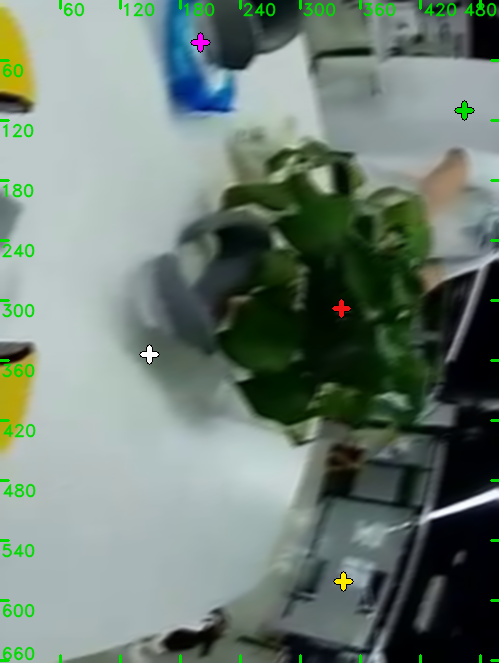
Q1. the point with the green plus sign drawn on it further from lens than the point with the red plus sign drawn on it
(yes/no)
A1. Yes

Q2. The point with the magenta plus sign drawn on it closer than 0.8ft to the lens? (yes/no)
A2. No

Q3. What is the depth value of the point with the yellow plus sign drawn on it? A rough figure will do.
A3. I'd estimate 18ft.

